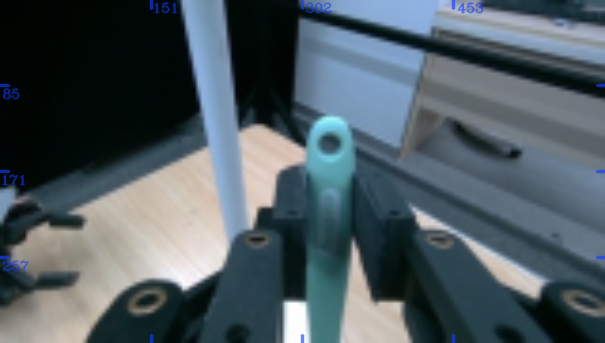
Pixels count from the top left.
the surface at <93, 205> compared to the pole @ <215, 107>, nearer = The pole @ <215, 107>.
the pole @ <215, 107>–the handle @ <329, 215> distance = 89 millimeters.
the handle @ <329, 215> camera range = 109 millimeters.
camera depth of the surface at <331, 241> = 114 millimeters.
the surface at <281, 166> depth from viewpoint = 647 millimeters.
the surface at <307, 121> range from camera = 1944 millimeters.
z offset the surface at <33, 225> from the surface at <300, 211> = 313 millimeters.
